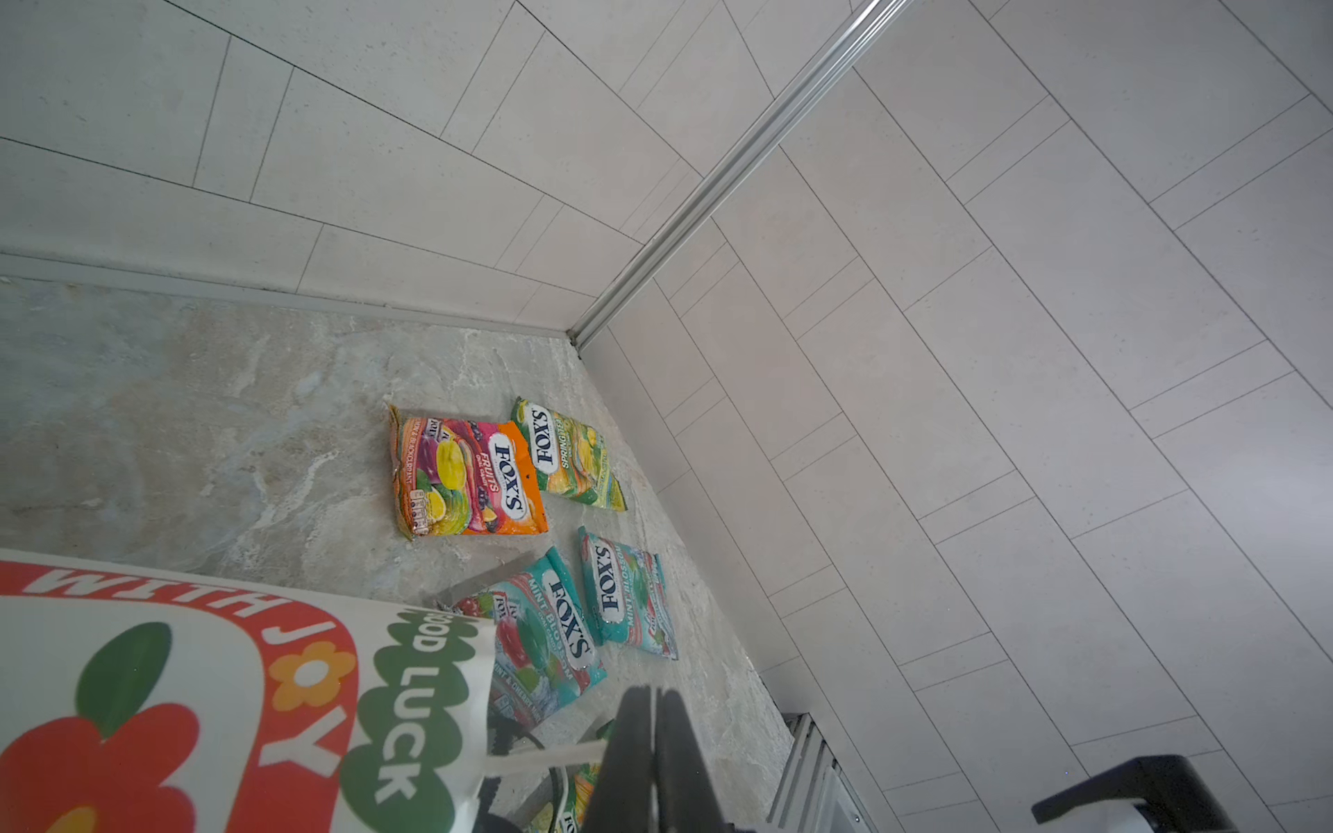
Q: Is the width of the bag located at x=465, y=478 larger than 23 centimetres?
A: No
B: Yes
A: A
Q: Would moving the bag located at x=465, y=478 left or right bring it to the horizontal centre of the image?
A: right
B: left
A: A
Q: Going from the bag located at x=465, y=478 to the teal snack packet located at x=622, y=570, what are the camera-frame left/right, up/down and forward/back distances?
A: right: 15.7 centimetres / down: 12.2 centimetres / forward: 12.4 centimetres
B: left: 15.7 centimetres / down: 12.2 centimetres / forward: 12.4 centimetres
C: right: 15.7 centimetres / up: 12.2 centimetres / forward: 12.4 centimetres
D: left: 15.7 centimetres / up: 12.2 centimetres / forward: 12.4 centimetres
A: A
